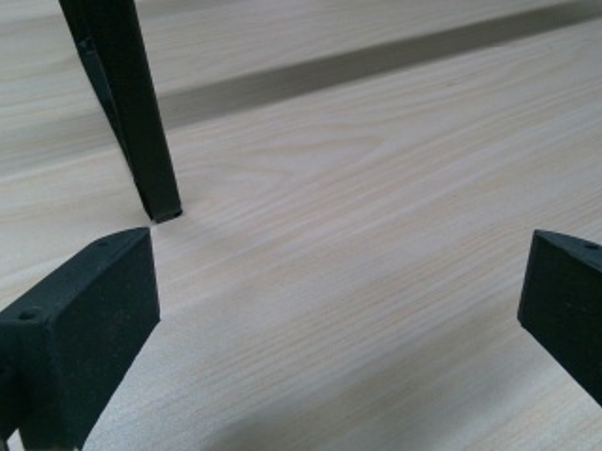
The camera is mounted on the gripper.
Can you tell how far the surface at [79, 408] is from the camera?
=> 6.5 cm.
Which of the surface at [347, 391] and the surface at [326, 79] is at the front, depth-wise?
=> The surface at [347, 391].
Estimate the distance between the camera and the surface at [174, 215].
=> 14.7 cm.
